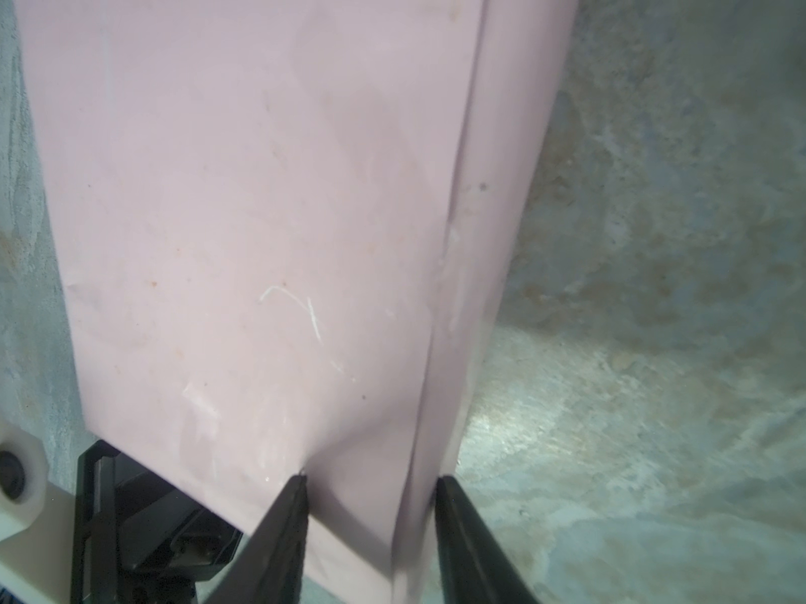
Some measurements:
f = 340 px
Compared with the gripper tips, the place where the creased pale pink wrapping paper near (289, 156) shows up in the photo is higher.
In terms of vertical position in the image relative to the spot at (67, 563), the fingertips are further up.
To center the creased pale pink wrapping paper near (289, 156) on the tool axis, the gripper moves 20 millimetres to the left and 81 millimetres up.
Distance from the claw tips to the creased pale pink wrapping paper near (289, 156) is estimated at 86 millimetres.
